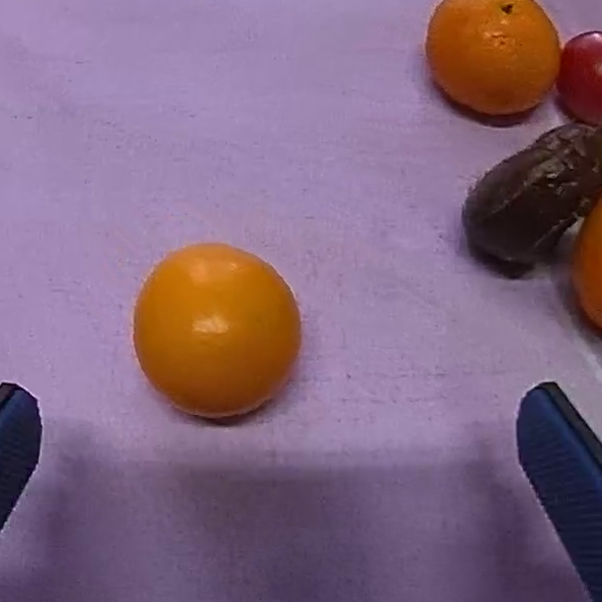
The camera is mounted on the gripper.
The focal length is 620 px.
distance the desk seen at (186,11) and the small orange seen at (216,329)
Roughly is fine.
Just about 139 mm.

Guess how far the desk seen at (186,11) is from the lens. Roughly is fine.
215 mm from the camera.

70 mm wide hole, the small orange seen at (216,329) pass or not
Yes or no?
Yes

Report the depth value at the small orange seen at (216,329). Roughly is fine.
The camera is 118 mm from the small orange seen at (216,329).

